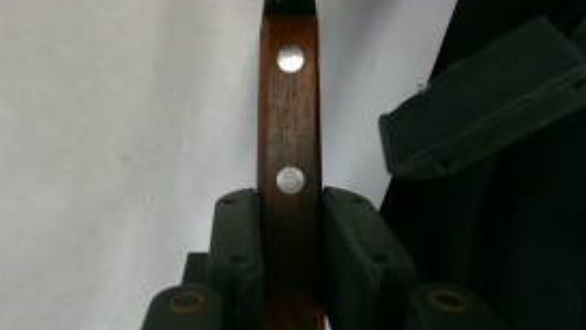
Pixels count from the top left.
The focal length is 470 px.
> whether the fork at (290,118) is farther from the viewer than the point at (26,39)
No
